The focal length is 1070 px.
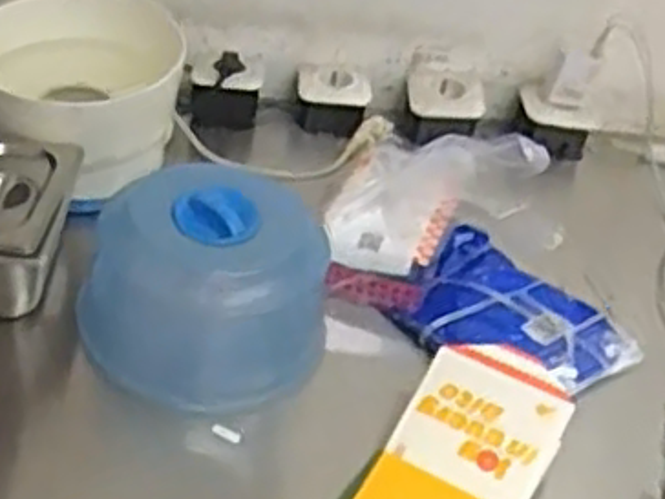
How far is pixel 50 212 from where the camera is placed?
2.981 feet

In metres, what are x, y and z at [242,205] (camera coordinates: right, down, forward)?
(-0.078, -0.037, 0.908)

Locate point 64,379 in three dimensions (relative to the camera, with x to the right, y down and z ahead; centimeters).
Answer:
(-23.5, 11.4, 91.3)

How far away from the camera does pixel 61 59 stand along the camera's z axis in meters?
1.127

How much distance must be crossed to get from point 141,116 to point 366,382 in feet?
1.085

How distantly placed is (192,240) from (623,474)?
393 mm

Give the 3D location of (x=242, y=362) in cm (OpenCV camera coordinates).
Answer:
(-7.5, 9.4, 88.4)

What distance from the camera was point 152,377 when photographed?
871mm

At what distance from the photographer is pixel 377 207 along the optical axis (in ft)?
3.460

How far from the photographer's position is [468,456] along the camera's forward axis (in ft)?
2.770

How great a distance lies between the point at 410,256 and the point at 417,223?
0.222 ft

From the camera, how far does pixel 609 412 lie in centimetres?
96.5

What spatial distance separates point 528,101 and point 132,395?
0.612 m

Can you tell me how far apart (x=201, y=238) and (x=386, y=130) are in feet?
1.318

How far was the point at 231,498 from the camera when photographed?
84.8cm

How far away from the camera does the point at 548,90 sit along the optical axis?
4.152ft

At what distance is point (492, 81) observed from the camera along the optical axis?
1.272m
